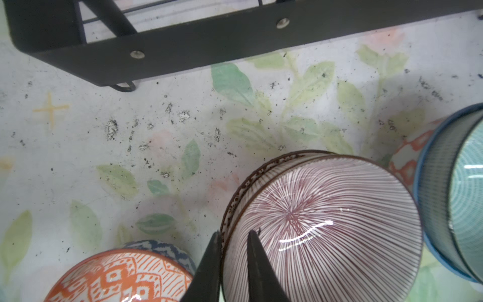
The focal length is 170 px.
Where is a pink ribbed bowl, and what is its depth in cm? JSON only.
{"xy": [326, 230], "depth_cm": 12.2}
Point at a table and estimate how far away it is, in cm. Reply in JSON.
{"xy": [79, 157], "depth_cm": 16.2}
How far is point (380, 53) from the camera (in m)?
0.171
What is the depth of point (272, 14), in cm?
10.1
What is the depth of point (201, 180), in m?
0.166
